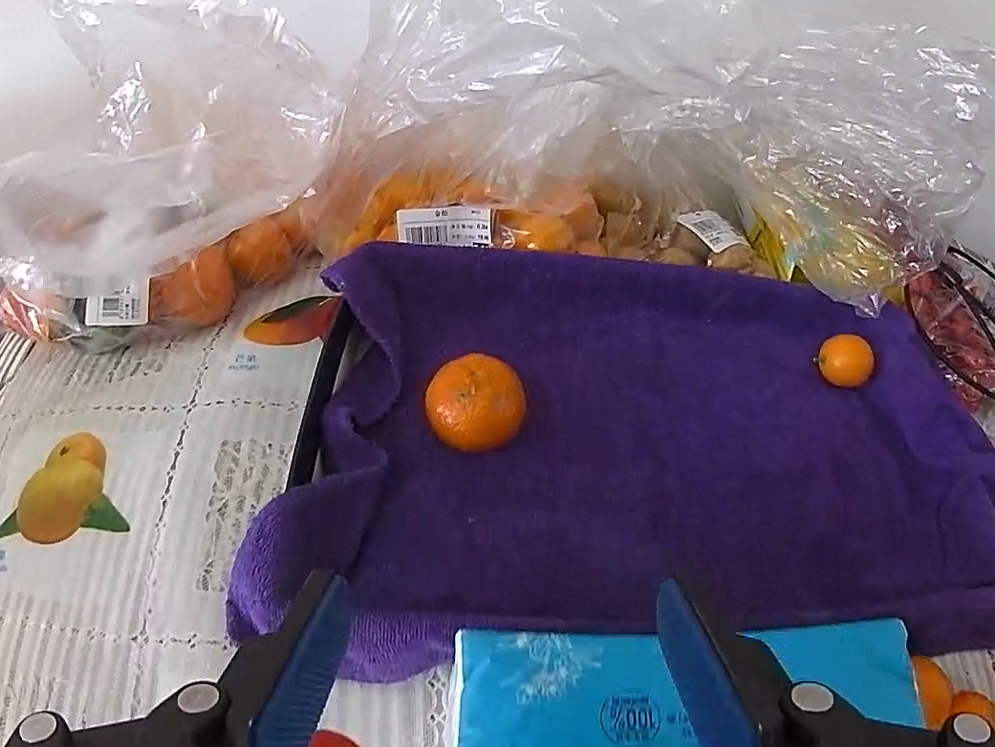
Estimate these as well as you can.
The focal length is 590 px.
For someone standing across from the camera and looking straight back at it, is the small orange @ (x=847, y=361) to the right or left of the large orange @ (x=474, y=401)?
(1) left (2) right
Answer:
(1)
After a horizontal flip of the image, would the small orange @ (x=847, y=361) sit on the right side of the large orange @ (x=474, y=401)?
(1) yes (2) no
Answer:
(2)
